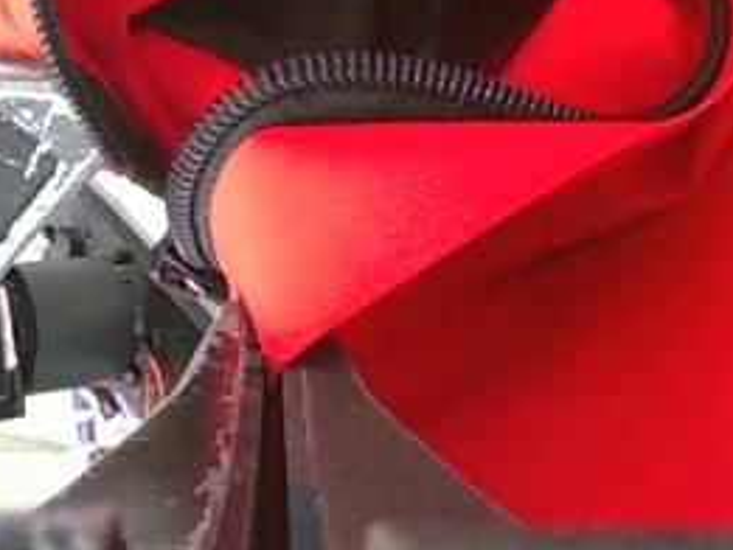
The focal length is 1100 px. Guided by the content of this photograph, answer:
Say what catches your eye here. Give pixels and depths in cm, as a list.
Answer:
- curled zipper teeth (369, 91): 13.6 cm

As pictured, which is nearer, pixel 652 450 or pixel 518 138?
pixel 518 138

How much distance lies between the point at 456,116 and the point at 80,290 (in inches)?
15.22

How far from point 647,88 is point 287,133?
64mm

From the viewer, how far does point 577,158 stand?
136 millimetres

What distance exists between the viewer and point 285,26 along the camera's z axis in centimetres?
16.9

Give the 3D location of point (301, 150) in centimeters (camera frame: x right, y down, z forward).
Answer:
(-0.8, -1.5, 13.3)

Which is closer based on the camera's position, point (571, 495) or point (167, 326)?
point (571, 495)

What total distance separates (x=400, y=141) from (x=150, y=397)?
0.402 m

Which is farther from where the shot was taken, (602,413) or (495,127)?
(602,413)

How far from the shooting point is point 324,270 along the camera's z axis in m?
0.125

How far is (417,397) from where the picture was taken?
15.6 cm

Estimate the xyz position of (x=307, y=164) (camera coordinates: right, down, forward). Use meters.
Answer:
(-0.007, -0.013, 0.132)

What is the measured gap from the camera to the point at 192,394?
0.357 ft

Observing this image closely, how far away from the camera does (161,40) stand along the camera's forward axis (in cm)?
15.1

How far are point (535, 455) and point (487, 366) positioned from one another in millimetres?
14

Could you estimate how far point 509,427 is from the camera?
0.526ft

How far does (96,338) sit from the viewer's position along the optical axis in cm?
50.0
